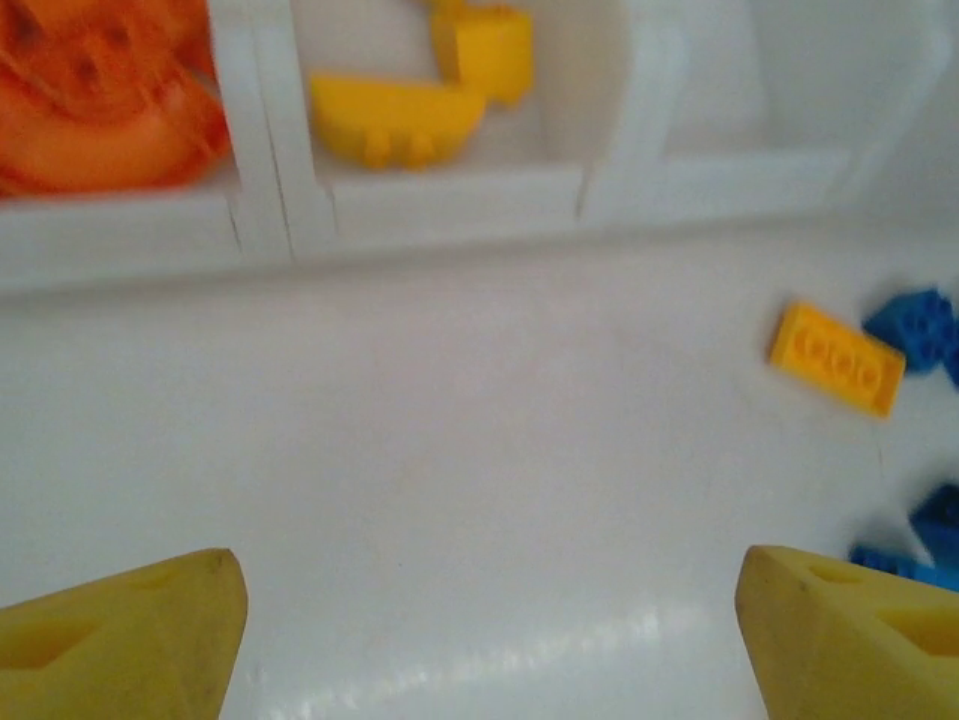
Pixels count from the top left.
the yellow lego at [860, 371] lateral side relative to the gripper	right
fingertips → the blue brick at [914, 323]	271 mm
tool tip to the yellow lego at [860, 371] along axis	179 mm
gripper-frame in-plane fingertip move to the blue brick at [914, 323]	right 198 mm; down 30 mm
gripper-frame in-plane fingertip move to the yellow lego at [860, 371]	right 177 mm; down 53 mm
